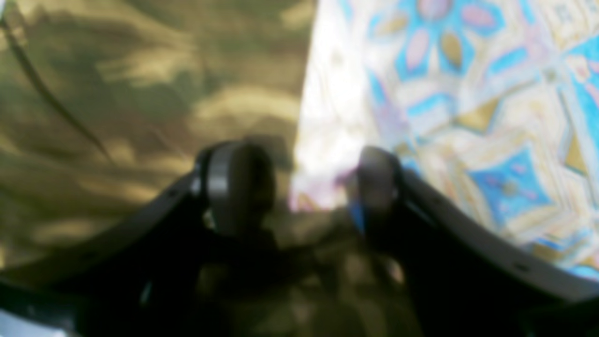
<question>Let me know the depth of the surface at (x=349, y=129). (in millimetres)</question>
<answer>around 129 millimetres</answer>
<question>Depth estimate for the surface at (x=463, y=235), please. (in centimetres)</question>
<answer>around 6.3 centimetres</answer>
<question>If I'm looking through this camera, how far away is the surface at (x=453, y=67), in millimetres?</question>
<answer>around 125 millimetres</answer>
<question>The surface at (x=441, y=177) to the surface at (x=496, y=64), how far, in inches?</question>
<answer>around 2.4 inches</answer>
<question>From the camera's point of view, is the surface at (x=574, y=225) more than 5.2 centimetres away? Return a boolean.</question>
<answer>true</answer>
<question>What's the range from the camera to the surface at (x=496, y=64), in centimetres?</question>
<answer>around 12.4 centimetres</answer>
